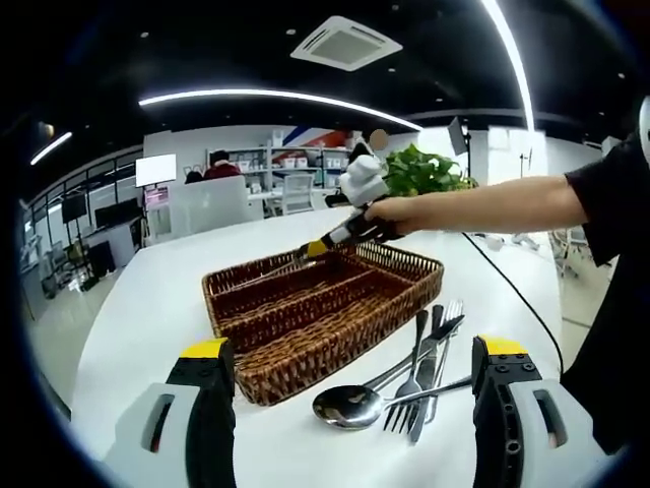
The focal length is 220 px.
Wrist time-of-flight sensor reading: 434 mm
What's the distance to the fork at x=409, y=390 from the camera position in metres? 0.17 meters
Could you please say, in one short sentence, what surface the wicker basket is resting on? The wicker basket is resting on a white table.
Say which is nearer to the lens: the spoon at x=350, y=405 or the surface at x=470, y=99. the spoon at x=350, y=405
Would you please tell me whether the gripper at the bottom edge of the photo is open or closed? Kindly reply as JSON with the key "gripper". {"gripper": "open"}
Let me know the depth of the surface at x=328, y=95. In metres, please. 2.97 meters
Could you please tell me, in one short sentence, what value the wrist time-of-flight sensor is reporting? The wrist time-of-flight sensor is reporting 434 mm.
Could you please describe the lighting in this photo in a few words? Bright, with white ceiling lights
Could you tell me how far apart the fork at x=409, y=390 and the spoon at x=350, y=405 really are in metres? 0.07 meters
